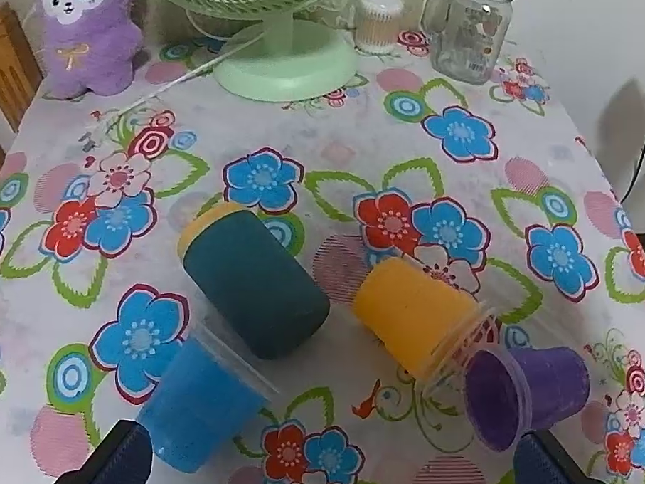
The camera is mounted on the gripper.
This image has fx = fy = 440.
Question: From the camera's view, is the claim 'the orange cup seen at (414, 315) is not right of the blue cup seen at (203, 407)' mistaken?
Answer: yes

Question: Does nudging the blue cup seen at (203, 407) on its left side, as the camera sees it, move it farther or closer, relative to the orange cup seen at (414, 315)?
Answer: closer

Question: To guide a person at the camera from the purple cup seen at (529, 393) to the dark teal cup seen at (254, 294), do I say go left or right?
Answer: left

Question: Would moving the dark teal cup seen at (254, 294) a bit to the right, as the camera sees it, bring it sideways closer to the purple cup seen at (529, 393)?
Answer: yes

